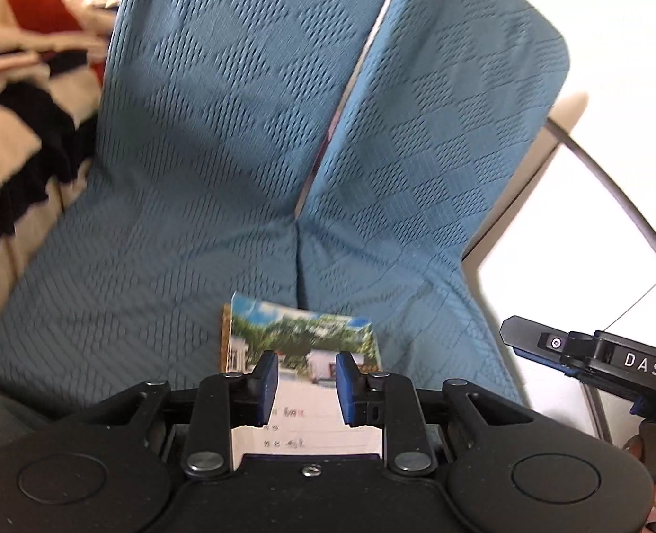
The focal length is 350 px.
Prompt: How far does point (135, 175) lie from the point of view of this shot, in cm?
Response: 48.8 cm

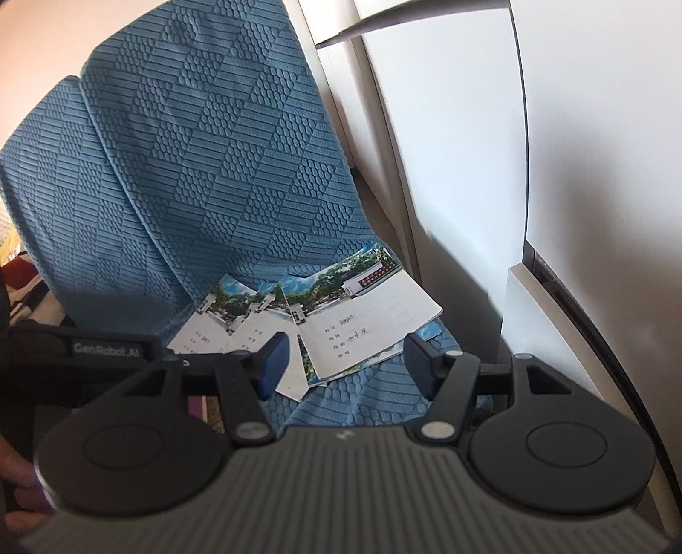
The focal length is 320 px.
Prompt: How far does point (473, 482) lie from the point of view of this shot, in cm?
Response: 4.2 cm

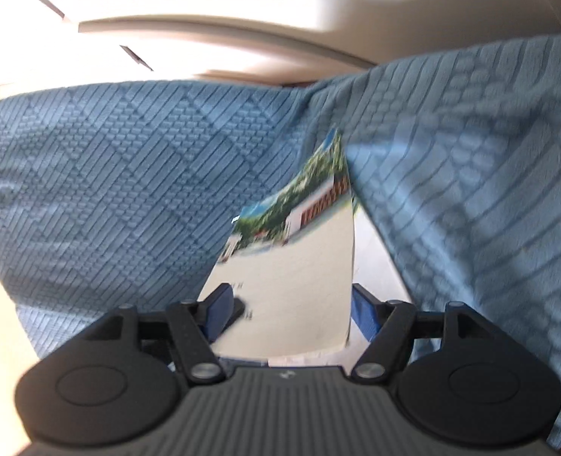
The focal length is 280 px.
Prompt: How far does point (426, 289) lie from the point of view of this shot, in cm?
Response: 13.8 cm

